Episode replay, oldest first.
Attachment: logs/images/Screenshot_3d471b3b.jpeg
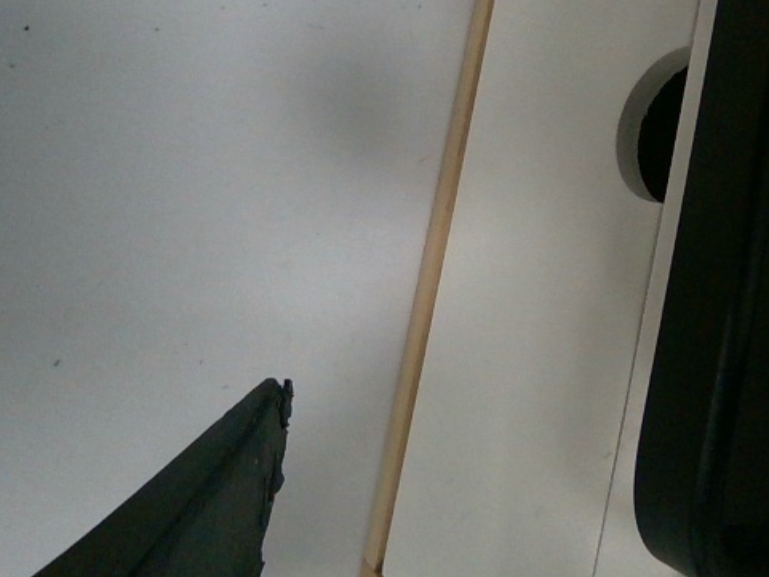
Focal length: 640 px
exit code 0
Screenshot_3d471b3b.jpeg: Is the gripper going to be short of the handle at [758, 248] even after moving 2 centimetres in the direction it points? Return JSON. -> {"answer": false}
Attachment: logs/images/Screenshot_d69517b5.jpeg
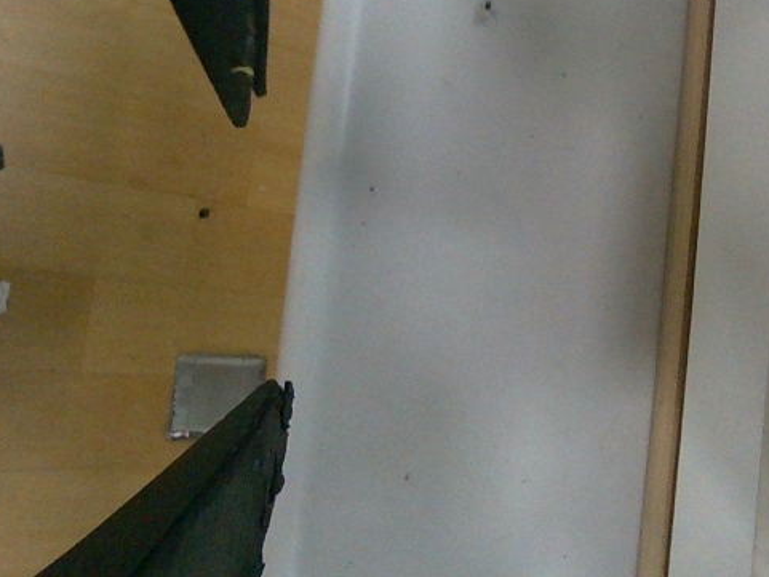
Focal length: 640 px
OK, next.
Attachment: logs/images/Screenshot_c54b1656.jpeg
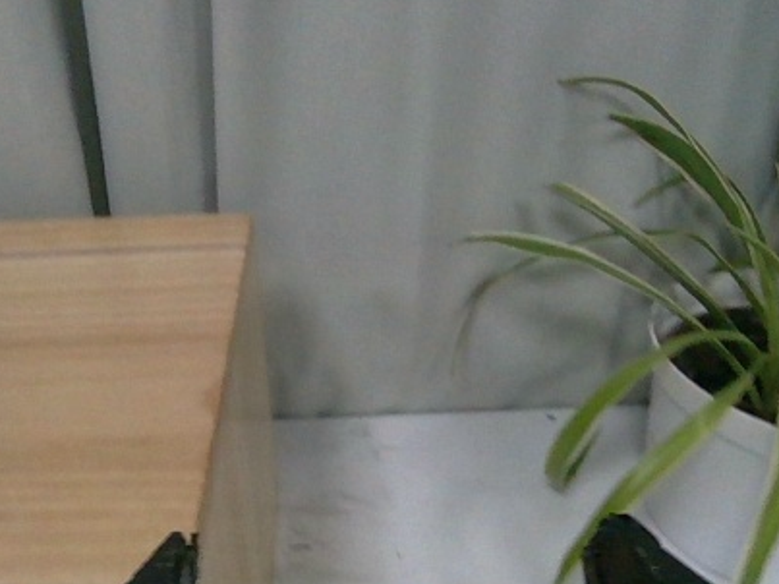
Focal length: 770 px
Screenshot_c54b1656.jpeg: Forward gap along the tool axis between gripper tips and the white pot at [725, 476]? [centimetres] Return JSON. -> {"answer_cm": 27.0}
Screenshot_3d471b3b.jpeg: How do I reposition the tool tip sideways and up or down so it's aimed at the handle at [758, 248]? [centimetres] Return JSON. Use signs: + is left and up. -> {"left_cm": -3.6, "up_cm": 2.0}
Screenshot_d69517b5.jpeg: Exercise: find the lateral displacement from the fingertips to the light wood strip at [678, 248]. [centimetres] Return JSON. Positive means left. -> {"left_cm": -9.1}
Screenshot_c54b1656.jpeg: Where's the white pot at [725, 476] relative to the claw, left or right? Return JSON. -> {"answer": "right"}
